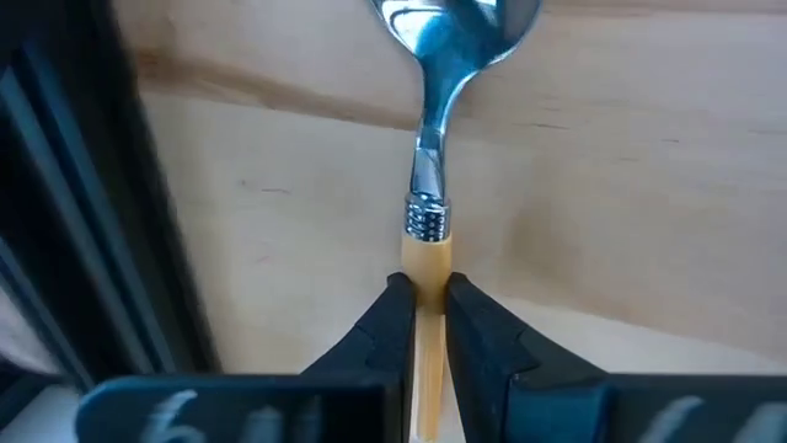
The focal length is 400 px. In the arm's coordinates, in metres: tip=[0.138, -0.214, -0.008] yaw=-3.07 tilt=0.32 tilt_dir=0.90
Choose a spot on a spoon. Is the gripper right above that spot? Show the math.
Spoon: pixel (433, 147)
Where the gripper would land: (437, 274)
Gap right in the image ≈ -0.002 m
Gap up in the image ≈ 0.041 m
Image right, in the arm's axes = (cos(yaw), sin(yaw)) = (cos(-3.07), sin(-3.07)) = (-0.997, -0.072)
Image up, in the arm's axes = (-sin(yaw), cos(yaw)) = (0.072, -0.997)
Move = gap right * image right + gap up * image up = -0.002 * (-0.997, -0.072) + 0.041 * (0.072, -0.997) = (0.005, -0.041) m
New position = tip + move = (0.138, -0.214) + (0.005, -0.041) = (0.143, -0.255) m
Distance to move = sqrt(0.005^2 + (-0.041)^2) = 0.041 m
Lined up (within 0.02 m)? 0.041 >= 0.02, so no
